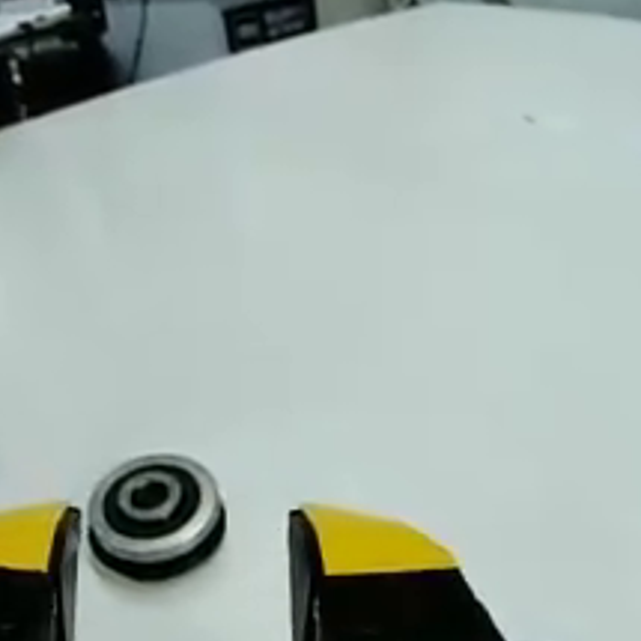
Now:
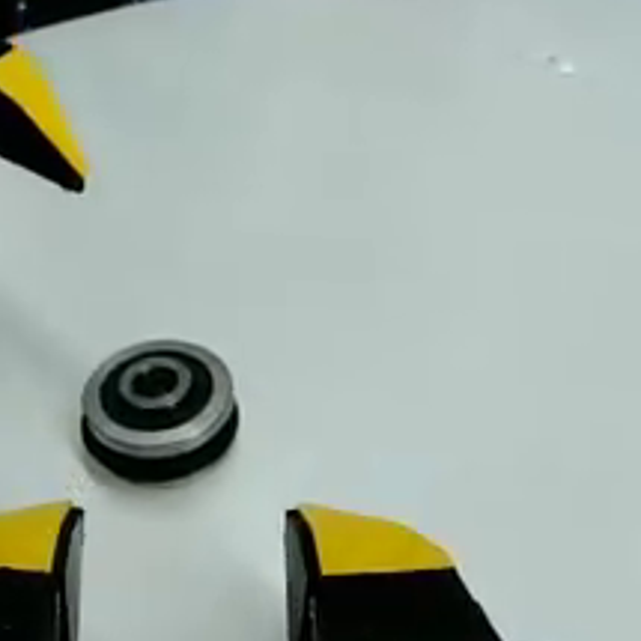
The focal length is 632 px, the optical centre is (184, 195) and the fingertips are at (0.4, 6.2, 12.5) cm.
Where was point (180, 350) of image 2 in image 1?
[171, 464]
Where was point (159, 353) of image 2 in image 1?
[153, 467]
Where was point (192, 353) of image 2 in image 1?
[182, 466]
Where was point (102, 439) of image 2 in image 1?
[105, 546]
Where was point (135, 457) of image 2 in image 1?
[134, 562]
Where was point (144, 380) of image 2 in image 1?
[140, 493]
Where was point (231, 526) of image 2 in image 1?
[223, 617]
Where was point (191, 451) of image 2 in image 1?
[185, 553]
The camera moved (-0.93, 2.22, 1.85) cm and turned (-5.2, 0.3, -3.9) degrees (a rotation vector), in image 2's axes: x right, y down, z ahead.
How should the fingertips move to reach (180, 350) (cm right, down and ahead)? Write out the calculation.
Same point in image 1: (171, 464)
Lens distortion: too large to triangulate
Depth by eye ≈ 17.8 cm
Right of the camera = (x - centre x) * depth / focal length = (180 - 184) * 17.8 / 632 = -0.1 cm
Down from the camera = (y - centre y) * depth / focal length = (350 - 195) * 17.8 / 632 = 4.4 cm
Offset = (right, down, depth) - fingertips = (-0.1, 4.4, 17.8) - (0.4, 6.2, 12.5) = (-0.5, -1.8, 5.3) cm
If I closed now, would that point be between the fingertips? no
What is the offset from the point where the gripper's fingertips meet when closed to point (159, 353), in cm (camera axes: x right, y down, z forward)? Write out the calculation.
Same point in image 1: (153, 467)
Lens distortion: too large to triangulate
Depth by eye ≈ 17.9 cm
Right of the camera = (x - centre x) * depth / focal length = (159 - 184) * 17.9 / 632 = -0.7 cm
Down from the camera = (y - centre y) * depth / focal length = (353 - 195) * 17.9 / 632 = 4.5 cm
Offset = (right, down, depth) - fingertips = (-0.7, 4.5, 17.9) - (0.4, 6.2, 12.5) = (-1.1, -1.7, 5.4) cm
If I closed now, would that point be between the fingertips? no
